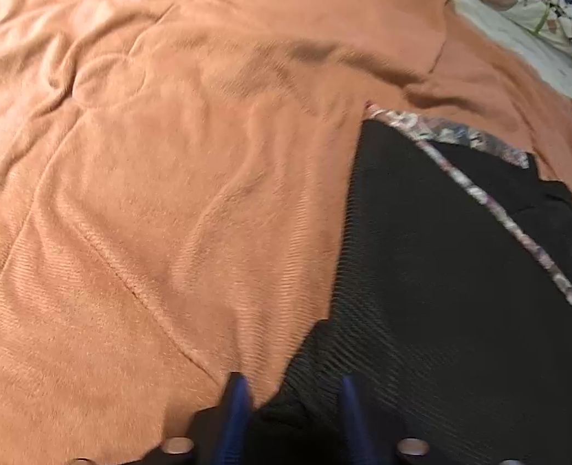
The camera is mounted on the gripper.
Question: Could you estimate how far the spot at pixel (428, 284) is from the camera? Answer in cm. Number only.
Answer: 16.0

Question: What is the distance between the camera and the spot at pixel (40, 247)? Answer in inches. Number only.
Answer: 5.2

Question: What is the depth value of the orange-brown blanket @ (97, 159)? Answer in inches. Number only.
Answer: 6.4

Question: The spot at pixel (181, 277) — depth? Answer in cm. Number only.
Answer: 14.3

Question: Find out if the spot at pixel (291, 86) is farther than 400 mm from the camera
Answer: No

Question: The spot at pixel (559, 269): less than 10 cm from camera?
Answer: No

